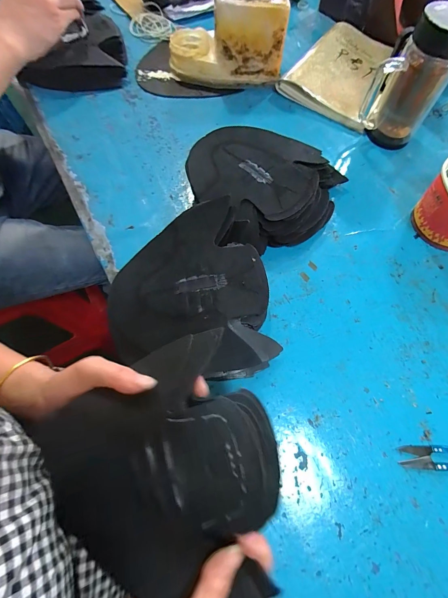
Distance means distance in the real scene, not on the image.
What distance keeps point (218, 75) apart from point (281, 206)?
33.2cm

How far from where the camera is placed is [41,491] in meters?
0.215

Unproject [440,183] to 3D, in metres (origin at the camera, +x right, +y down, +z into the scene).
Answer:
(0.283, -0.148, 0.334)

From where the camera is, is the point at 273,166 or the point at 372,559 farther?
the point at 273,166

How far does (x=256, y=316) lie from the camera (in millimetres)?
317

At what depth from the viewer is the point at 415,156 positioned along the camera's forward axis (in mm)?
454

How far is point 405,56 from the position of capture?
0.380 metres

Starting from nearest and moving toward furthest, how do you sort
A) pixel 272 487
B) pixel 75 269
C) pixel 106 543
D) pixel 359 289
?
pixel 272 487 < pixel 106 543 < pixel 359 289 < pixel 75 269

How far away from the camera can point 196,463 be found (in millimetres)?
197

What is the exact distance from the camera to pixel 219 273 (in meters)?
0.315

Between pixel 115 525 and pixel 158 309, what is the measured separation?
0.193m

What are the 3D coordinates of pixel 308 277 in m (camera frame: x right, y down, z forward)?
(0.118, -0.027, 0.362)

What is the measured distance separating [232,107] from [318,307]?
39.8cm

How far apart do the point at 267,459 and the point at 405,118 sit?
550mm

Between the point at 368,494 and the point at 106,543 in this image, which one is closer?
the point at 106,543

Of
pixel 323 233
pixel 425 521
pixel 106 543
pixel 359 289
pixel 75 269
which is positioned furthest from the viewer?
pixel 75 269

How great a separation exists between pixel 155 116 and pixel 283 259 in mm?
341

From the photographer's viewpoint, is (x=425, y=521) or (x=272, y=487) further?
(x=425, y=521)

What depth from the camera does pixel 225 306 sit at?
30.5cm

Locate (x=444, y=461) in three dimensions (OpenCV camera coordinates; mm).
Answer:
(239, 175, 270)

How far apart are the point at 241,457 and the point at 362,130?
55.3 centimetres

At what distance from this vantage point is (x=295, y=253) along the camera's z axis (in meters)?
0.376

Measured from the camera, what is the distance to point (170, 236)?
1.110ft
